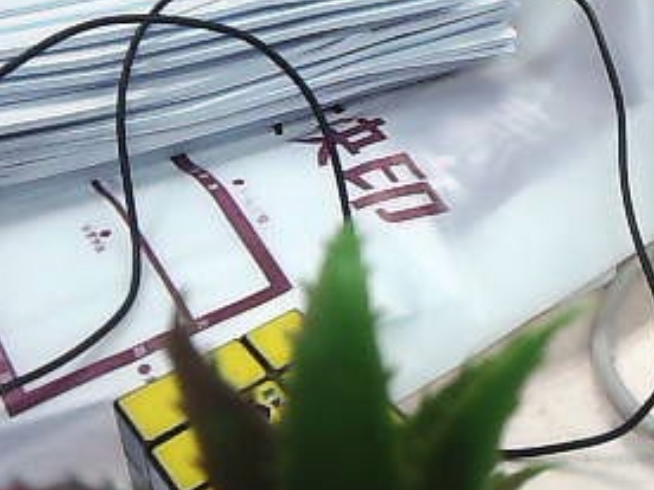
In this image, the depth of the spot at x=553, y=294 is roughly 0.36 metres.
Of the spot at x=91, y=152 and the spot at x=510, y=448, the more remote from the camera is the spot at x=91, y=152.
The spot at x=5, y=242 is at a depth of 0.39 metres.
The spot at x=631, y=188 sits 0.38 metres from the camera.
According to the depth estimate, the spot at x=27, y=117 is 0.39 metres from the camera.
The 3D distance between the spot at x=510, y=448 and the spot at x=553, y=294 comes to 0.05 metres.
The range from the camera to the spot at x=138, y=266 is 0.37 metres.
